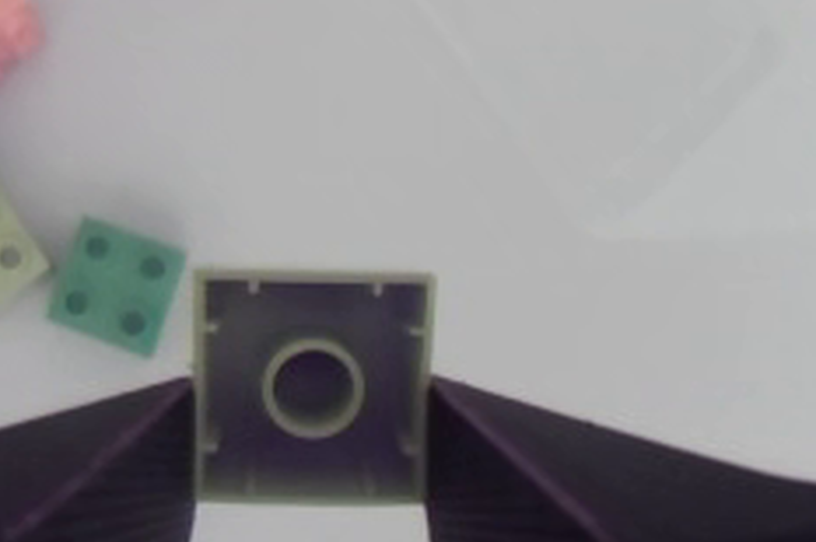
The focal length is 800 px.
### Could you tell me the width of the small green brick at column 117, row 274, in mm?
32 mm

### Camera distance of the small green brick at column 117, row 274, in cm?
21.2 cm

